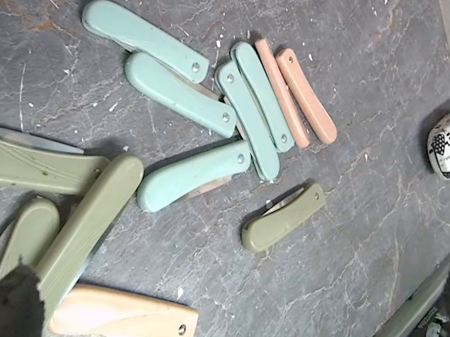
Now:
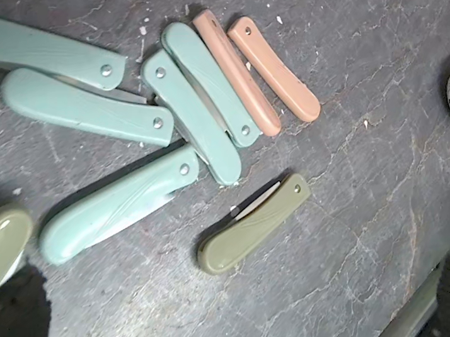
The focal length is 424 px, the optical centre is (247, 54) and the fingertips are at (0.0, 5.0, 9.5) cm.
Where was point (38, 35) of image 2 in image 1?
[155, 30]
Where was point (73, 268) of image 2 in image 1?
[156, 221]
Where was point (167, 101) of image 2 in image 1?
[233, 102]
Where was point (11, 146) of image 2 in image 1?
[125, 112]
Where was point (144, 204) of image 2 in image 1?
[212, 180]
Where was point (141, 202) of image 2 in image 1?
[210, 177]
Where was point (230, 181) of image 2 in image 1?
[269, 178]
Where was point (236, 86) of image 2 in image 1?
[281, 101]
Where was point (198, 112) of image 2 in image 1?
[252, 115]
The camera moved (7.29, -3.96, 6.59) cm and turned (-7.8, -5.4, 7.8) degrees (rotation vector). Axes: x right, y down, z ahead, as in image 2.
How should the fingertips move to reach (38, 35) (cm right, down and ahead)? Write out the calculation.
In image 1: (155, 30)
Lens distortion: small
Corrected for the turn = (155, 30) rotated by (7.8, 5.4, -7.8) degrees = (189, -18)
Shift in x = 189 − 38 = 151 px
Pixels from centre = 189 − 247 = -58 px
Depth = (focal length × move right − pixels from centre × move ahead) ÷ shift = (424 × 7.29 − (-58) × 6.59) ÷ 151 = (3090.96 − (-382.22)) ÷ 151 = 3473.18 ÷ 151 = 23.0 cm
Right of the camera = (x − centre x) × depth ÷ focal length = (38 − 247) × 23.0 ÷ 424 = -11.3 cm
Down from the camera = (y − centre y) × depth ÷ focal length = (35 − 54) × 23.0 ÷ 424 = -1.0 cm
Offset = (right, down, depth) − fingertips = (-11.3, -1.0, 23.0) − (0.0, 5.0, 9.5) = (-11.3, -6.0, 13.5) cm
Would closing now pinch that exact spot? no
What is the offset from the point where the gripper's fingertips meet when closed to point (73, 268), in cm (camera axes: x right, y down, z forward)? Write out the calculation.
In image 1: (156, 221)
Lens distortion: small
Corrected for the turn = (156, 221) rotated by (7.8, 5.4, -7.8) degrees = (218, 163)
Shift in x = 218 − 73 = 145 px
Pixels from centre = 218 − 247 = -29 px
Depth = (focal length × move right − pixels from centre × move ahead) ÷ shift = (424 × 7.29 − (-29) × 6.59) ÷ 145 = (3090.96 − (-191.11)) ÷ 145 = 3282.07 ÷ 145 = 22.6 cm
Right of the camera ≈ -9.3 cm
Down from the camera ≈ 10.7 cm
Offset = (right, down, depth) − fingertips = (-9.3, 10.7, 22.6) − (0.0, 5.0, 9.5) = (-9.3, 5.7, 13.1) cm
Would closing now pinch that exact spot? no
